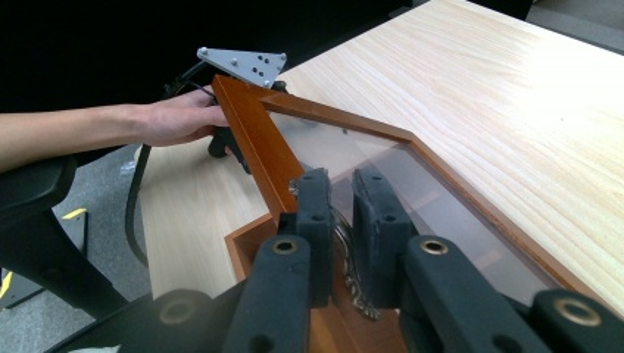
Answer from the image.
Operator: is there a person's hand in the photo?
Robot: yes, on the left
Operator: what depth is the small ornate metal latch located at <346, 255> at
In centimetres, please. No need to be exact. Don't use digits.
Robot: Ten centimetres
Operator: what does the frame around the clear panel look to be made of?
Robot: reddish-brown wood
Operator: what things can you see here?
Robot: a wooden box with a clear-paneled lid, an ornate metal handle, a black gripper, a hand and arm, a metal bracket, a light wood table, part of a chair
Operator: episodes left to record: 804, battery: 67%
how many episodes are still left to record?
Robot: there are 804 episodes left to record.
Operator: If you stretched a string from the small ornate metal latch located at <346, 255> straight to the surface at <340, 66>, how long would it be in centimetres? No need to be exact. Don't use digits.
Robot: Forty-six centimetres
